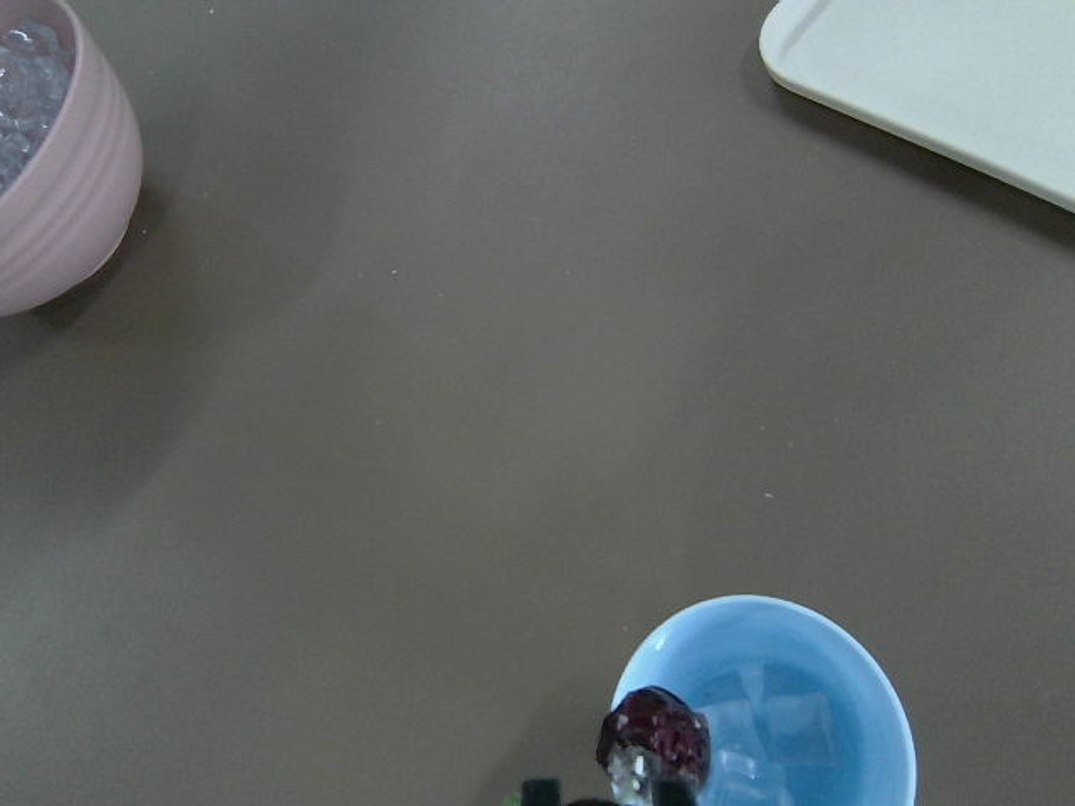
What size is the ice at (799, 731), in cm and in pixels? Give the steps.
Physical size: about 2.1 cm
Edges: (795, 696), (804, 764)
Apparent size = sqrt((804 - 795)^2 + (764 - 696)^2) = 69 px
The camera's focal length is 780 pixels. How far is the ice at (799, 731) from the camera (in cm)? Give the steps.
Depth = focal length * physical size / apparent size = 780 * 2.1 / 69 = 23.7 cm
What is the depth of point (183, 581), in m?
0.368
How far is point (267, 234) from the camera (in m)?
0.440
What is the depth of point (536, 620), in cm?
31.2
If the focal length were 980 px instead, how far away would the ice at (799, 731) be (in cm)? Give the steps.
Depth = focal length * physical size / apparent size = 980 * 2.1 / 69 = 29.8 cm
